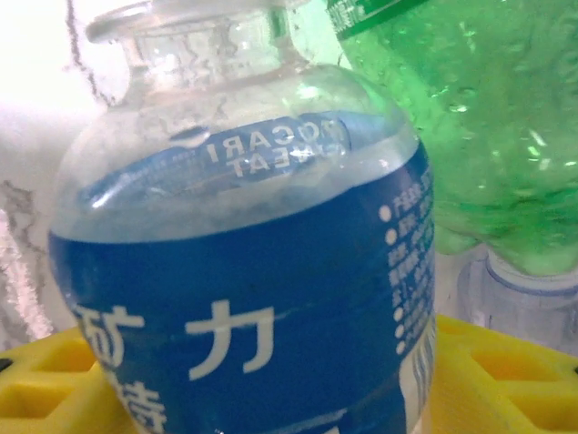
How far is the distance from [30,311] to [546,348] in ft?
0.419

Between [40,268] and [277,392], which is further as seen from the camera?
[40,268]

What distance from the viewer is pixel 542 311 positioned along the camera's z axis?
12.2 cm

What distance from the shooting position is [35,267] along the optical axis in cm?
9.7

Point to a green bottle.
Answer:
(462, 117)

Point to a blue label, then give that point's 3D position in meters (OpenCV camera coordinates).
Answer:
[245,299], at (-0.006, 0.011, 0.047)

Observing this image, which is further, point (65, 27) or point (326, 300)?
point (65, 27)

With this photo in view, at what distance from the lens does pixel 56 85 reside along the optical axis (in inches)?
3.31

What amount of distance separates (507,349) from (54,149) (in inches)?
4.43

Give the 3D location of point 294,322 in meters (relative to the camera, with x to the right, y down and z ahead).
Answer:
(0.001, 0.014, 0.048)

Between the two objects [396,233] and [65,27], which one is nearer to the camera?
[396,233]

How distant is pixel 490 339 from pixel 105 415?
0.075 metres

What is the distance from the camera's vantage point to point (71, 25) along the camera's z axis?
0.266 ft

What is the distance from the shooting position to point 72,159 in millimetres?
85

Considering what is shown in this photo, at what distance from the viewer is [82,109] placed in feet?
0.288

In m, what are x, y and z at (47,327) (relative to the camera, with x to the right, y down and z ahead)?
(-0.071, 0.032, 0.103)

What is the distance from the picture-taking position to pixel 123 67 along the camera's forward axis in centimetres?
8.8

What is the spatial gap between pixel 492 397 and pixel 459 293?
0.325 ft

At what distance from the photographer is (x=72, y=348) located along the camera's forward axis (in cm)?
7.2
